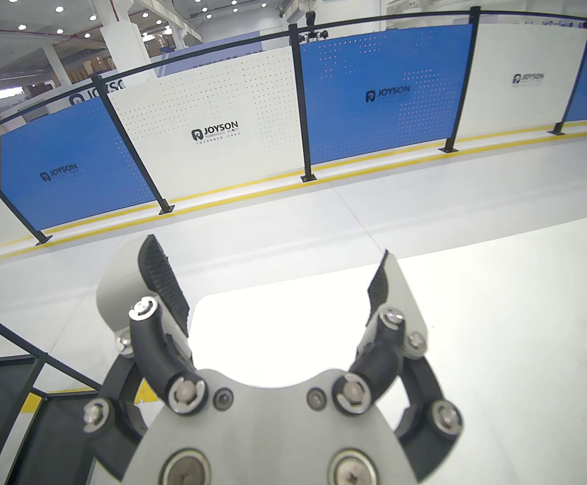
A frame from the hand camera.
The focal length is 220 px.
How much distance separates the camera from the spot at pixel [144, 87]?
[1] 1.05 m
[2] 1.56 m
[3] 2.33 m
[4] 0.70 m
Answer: 2
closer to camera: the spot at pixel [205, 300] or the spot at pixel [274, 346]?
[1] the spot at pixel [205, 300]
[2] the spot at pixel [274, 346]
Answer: 2
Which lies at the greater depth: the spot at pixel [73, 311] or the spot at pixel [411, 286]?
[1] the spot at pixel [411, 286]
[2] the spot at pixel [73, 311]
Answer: 2
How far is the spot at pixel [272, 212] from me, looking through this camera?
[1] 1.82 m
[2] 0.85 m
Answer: 1
